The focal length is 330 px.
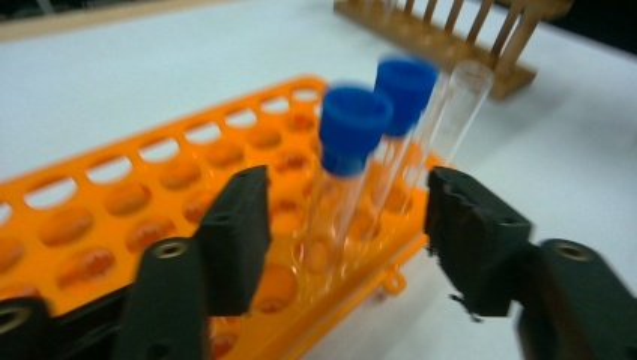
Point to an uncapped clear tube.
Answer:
(457, 105)

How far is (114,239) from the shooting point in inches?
4.77

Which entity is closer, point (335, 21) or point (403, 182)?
point (403, 182)

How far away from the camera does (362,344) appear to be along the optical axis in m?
0.150

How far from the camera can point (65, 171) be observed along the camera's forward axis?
140mm

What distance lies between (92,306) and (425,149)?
0.360 feet

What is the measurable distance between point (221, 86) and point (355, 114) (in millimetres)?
237

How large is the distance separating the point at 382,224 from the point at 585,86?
1.157 ft

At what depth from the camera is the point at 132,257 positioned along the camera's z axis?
117 millimetres

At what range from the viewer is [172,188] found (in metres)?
0.142

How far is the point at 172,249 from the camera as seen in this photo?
0.068 meters

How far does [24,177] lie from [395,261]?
0.167 m

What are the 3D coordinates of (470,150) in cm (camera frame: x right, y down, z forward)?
(11.9, -2.4, 25.4)

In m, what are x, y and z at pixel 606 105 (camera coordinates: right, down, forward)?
(0.286, -0.075, 0.322)

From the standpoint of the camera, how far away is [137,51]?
1.013 feet

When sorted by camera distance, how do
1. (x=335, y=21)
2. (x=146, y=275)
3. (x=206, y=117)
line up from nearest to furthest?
(x=146, y=275), (x=206, y=117), (x=335, y=21)

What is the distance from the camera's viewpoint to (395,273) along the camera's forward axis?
0.157m

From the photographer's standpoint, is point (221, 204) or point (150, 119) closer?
point (221, 204)
